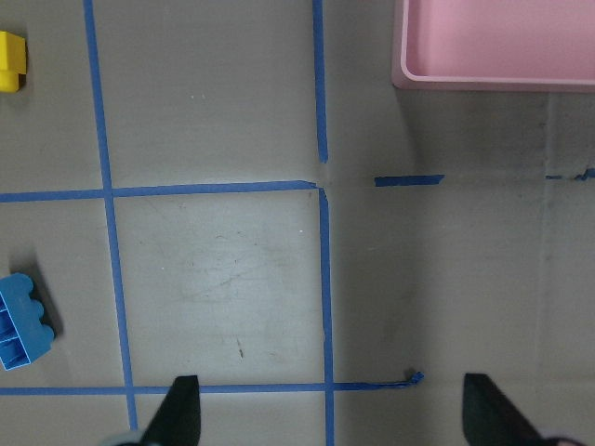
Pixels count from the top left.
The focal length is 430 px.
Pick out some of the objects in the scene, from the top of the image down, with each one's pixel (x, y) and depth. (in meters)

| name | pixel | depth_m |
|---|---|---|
| pink plastic bin | [468, 45] | 0.443 |
| yellow toy block | [12, 46] | 0.444 |
| blue toy block | [23, 338] | 0.456 |

